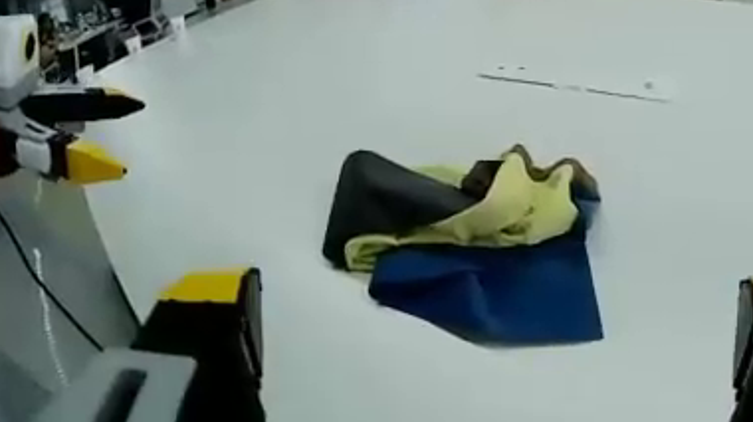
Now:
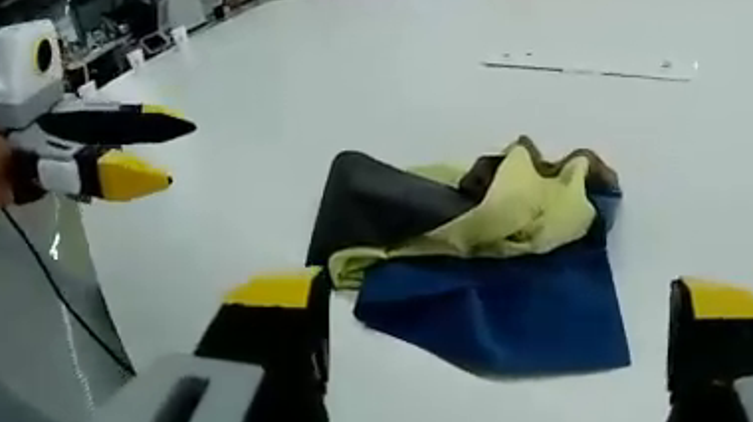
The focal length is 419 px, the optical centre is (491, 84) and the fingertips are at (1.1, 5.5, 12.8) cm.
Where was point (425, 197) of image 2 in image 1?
[428, 193]
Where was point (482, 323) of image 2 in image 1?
[479, 301]
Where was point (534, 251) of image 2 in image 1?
[525, 243]
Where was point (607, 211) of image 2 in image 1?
[587, 212]
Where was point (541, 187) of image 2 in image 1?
[532, 189]
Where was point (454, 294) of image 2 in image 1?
[456, 276]
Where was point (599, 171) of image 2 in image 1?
[581, 178]
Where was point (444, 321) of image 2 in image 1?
[447, 299]
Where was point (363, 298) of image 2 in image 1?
[376, 279]
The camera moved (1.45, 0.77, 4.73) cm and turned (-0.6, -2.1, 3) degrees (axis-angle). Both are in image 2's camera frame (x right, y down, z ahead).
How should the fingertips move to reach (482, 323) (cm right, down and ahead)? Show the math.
Match in image 1: (479, 301)
Lens distortion: too large to triangulate
Depth by eye ≈ 21.7 cm
Right of the camera ≈ -0.5 cm
Down from the camera ≈ 14.1 cm
From the fingertips = (right, down, depth) − fingertips = (-0.5, 14.1, 21.7) − (1.1, 5.5, 12.8) = (-1.6, 8.6, 8.9) cm
If I closed now, would that point be between the fingertips? no
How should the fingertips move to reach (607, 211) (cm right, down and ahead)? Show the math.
Match in image 1: (587, 212)
Lens distortion: small
With the camera's turn undone = (587, 212) rotated by (0.6, 2.1, -3) degrees = (610, 203)
Shift in y = 203 − 211 = -8 px, too small to triangulate
Depth by eye ≈ 28.8 cm
Right of the camera ≈ 8.5 cm
Down from the camera ≈ 9.3 cm
From the fingertips = (right, down, depth) − fingertips = (8.5, 9.3, 28.8) − (1.1, 5.5, 12.8) = (7.4, 3.8, 16.0) cm
If I closed now, would that point be between the fingertips? no
